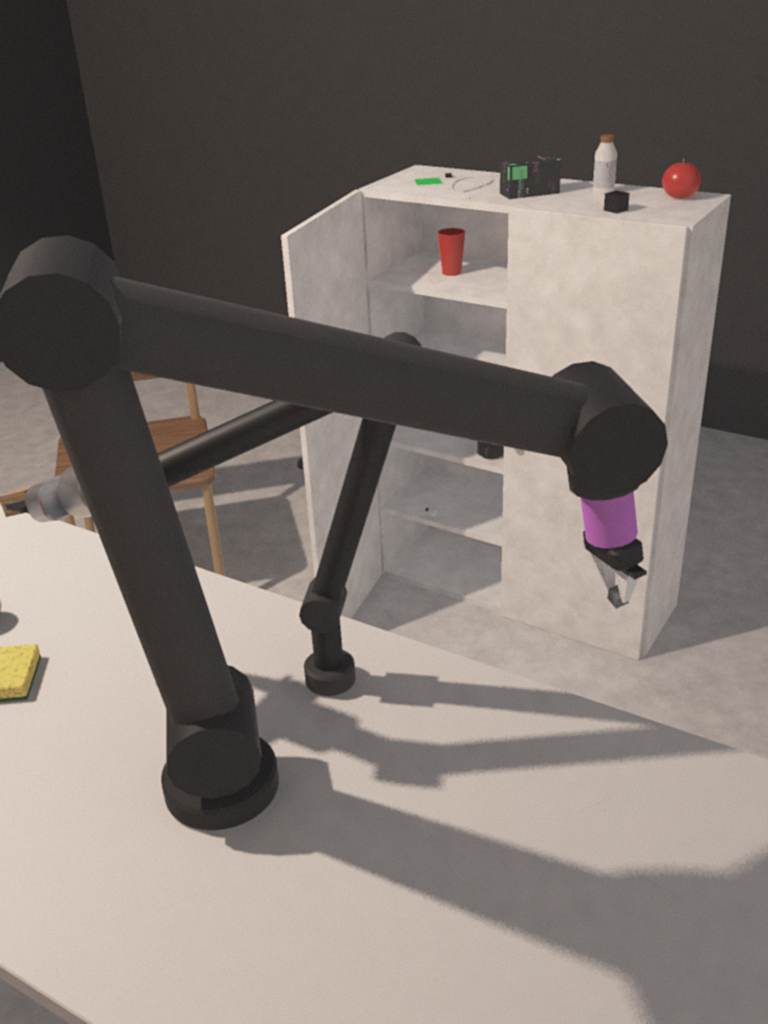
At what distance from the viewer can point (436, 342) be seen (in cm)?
286.6

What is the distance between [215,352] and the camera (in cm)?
93.5

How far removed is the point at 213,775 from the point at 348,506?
1.169 feet

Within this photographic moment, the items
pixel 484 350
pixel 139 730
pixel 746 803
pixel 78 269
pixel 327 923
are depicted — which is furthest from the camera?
pixel 484 350

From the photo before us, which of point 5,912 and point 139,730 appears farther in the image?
point 139,730

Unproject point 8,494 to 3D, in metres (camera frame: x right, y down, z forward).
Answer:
(-0.493, -0.023, 1.325)

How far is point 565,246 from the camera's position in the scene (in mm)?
2291

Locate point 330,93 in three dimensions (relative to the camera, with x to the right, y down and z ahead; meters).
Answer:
(-0.217, -1.698, 4.092)

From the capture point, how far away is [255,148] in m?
4.418

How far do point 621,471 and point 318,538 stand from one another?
1.611 metres

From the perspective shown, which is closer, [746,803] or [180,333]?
[180,333]

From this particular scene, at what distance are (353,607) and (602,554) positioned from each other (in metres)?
1.821

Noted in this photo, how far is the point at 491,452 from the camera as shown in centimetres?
272.4

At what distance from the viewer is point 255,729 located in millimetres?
1187

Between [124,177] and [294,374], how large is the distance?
4.391 meters

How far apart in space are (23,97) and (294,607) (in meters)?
3.871

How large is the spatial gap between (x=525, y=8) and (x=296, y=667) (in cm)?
293.3

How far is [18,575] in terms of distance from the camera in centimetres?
168.9

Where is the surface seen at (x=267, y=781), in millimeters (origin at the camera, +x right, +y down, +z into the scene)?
(-141, 326, 1220)

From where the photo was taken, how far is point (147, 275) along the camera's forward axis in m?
5.146

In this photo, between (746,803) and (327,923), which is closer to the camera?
(327,923)

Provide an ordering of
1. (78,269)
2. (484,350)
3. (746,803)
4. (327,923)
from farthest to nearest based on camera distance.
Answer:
(484,350), (746,803), (327,923), (78,269)

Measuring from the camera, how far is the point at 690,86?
11.004 feet
